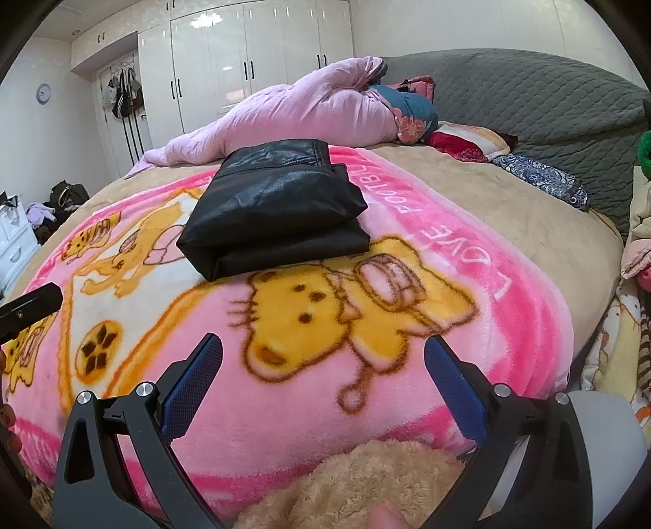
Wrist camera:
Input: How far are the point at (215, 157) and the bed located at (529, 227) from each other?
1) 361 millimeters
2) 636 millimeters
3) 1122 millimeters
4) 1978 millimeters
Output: 3)
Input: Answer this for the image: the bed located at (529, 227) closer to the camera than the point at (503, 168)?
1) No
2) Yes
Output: 2)
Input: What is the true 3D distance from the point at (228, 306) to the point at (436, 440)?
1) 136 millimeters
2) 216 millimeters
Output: 2)
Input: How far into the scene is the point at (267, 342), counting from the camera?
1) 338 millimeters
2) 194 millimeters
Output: 2)
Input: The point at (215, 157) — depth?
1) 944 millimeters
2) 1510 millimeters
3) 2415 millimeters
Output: 1)
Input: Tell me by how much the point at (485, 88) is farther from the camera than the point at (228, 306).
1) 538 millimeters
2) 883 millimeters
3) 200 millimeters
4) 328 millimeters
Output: 1)
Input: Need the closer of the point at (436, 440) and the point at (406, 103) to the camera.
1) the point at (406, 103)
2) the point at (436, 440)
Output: 2)
